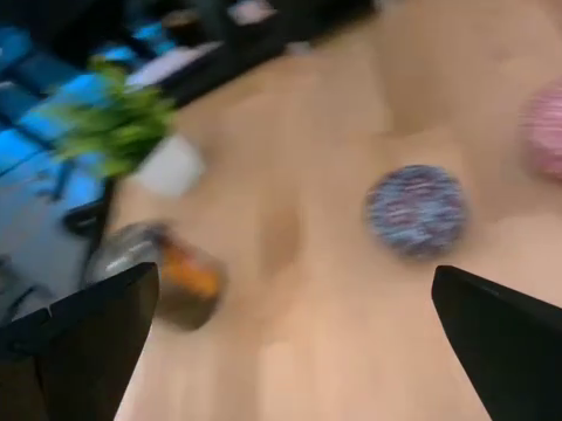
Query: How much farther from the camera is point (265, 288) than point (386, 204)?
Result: 7.0 cm
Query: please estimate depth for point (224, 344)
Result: 33.4 cm
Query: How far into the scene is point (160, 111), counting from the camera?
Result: 39.2 cm
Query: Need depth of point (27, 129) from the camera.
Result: 303.6 cm
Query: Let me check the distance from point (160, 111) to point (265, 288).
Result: 21.3 cm
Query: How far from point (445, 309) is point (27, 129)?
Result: 371.5 cm
